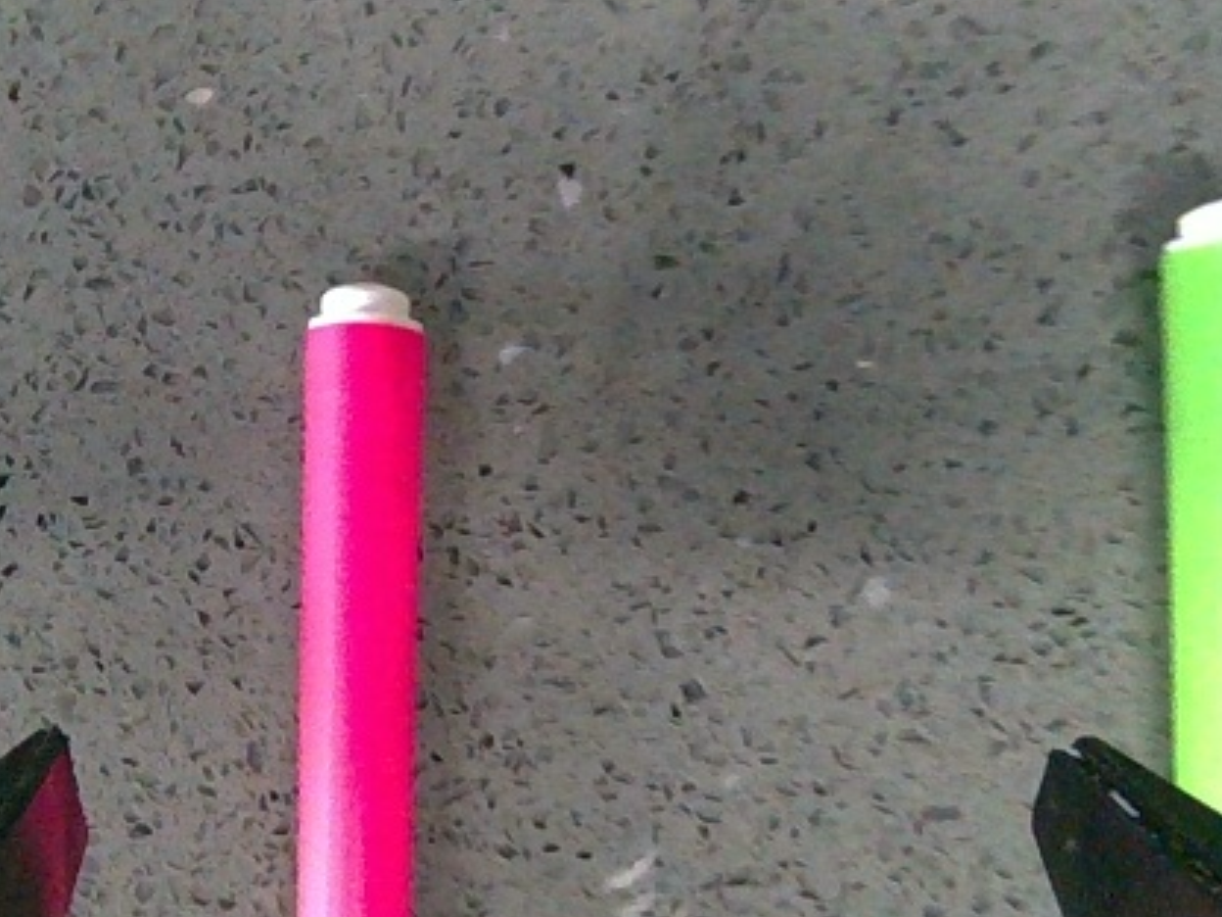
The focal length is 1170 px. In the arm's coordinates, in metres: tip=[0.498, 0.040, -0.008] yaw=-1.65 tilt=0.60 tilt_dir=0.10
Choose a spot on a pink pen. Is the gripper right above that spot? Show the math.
Pink pen: pixel (365, 354)
Spot straight below the gripper: (549, 701)
Gap right in the picture: about -0.024 m
Gap up in the picture: about 0.044 m
Picture right, in the arm's axes = (cos(yaw), sin(yaw)) = (cos(-1.65), sin(-1.65)) = (-0.079, -0.997)
Picture up, in the arm's axes = (-sin(yaw), cos(yaw)) = (0.997, -0.079)
Move = gap right * picture right + gap up * picture up = -0.024 * (-0.079, -0.997) + 0.044 * (0.997, -0.079) = (0.046, 0.020) m
New position = tip + move = (0.498, 0.040) + (0.046, 0.020) = (0.544, 0.060) m
Length of the move = sqrt(0.046^2 + 0.020^2) = 0.050 m
Lined up (within 0.02 m)? 0.050 >= 0.02, so no
